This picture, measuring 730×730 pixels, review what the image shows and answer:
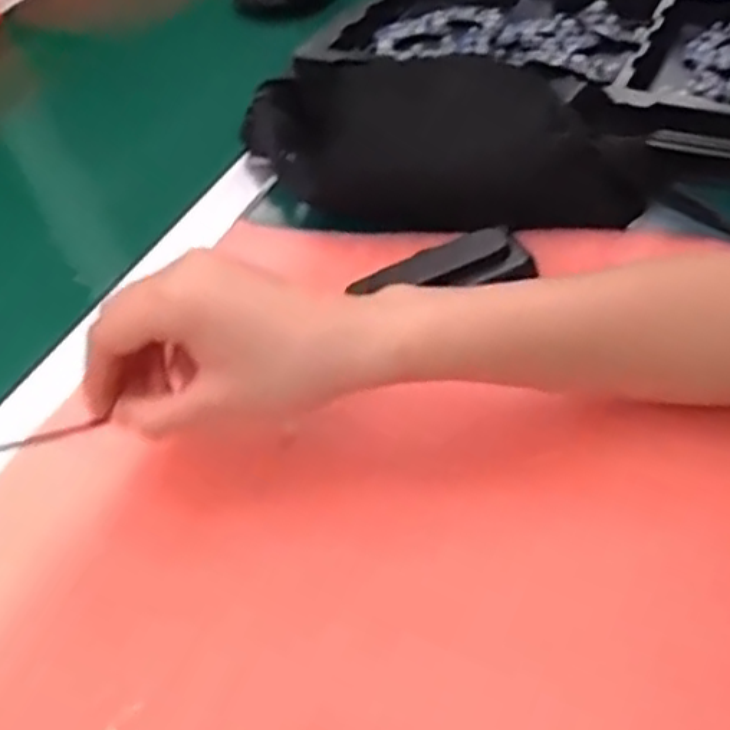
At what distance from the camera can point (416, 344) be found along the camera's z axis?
0.369 m

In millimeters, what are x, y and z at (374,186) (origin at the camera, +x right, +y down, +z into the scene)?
(7, -115, 558)

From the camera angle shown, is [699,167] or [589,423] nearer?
[589,423]

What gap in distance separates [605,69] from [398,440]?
38.7cm

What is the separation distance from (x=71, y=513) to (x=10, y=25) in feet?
2.809

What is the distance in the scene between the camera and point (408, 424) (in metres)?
0.404

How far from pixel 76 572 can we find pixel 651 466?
0.836 feet

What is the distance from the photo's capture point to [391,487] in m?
0.392

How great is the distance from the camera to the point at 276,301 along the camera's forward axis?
0.368 m

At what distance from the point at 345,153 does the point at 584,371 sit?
0.817 ft

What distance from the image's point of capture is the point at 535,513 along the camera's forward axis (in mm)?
378

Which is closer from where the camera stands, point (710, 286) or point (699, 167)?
point (710, 286)

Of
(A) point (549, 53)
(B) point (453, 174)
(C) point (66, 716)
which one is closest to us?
(C) point (66, 716)

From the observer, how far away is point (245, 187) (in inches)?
26.77

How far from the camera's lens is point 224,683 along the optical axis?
1.139ft

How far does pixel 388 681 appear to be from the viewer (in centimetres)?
34.0

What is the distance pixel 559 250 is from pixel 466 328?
0.568ft

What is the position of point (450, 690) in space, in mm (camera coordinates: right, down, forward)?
(34, 127, 335)

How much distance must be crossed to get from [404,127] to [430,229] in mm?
66

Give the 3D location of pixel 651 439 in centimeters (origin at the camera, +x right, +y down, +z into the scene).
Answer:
(13.3, 3.4, 39.0)

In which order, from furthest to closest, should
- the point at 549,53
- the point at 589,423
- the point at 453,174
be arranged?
the point at 549,53 → the point at 453,174 → the point at 589,423

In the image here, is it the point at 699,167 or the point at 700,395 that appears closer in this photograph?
the point at 700,395

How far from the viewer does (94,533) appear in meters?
0.389
